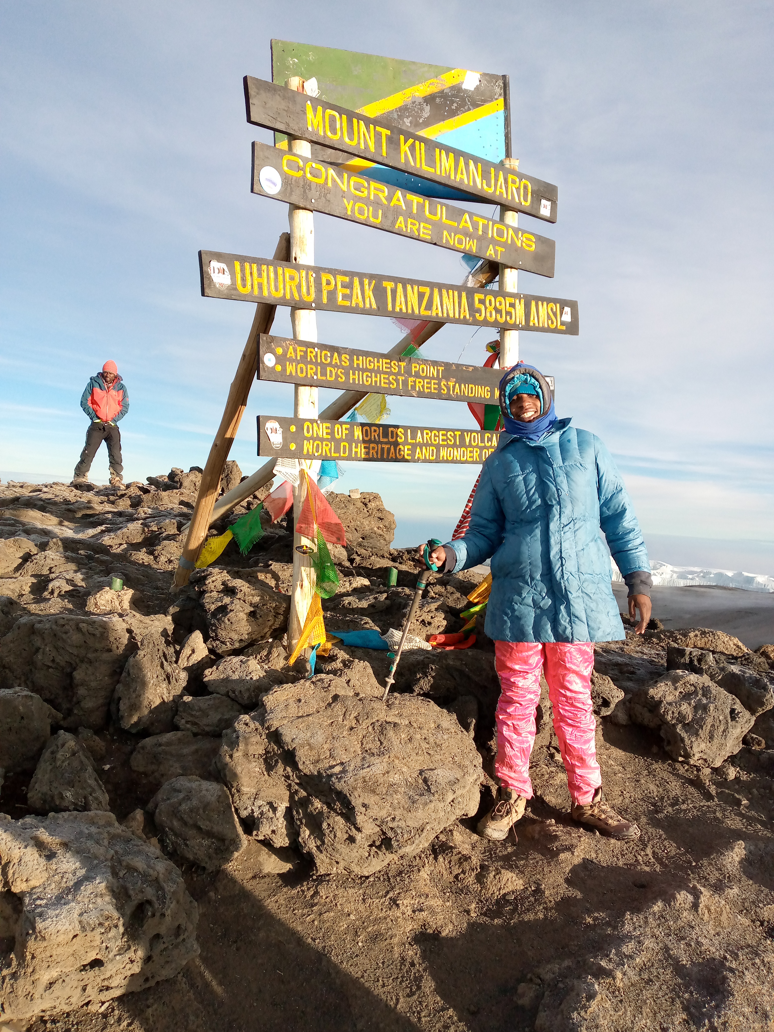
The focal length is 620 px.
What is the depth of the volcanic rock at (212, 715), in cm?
338.7
